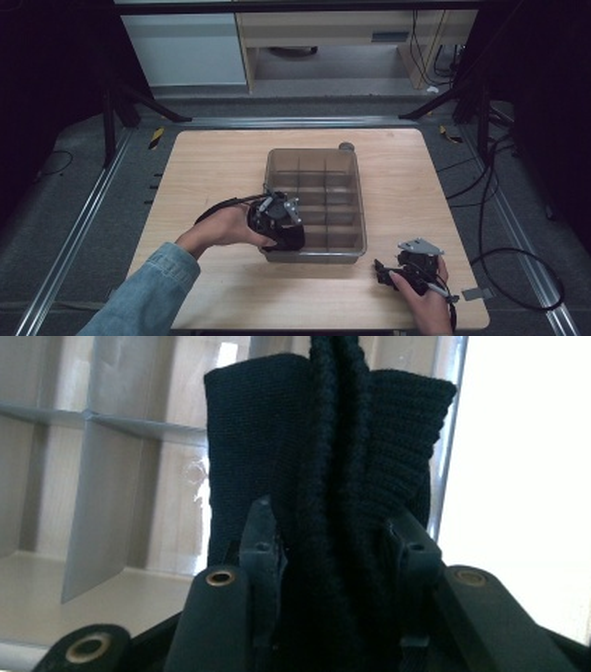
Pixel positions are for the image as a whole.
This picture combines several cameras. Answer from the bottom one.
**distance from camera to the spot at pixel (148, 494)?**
18.1 centimetres.

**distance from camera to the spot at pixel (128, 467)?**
16.7 centimetres.

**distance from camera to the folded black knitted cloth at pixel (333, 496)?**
9.0 centimetres.

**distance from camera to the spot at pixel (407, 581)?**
7.6 centimetres.

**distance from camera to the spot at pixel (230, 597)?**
6.6 centimetres.

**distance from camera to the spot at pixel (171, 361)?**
17.8 centimetres.

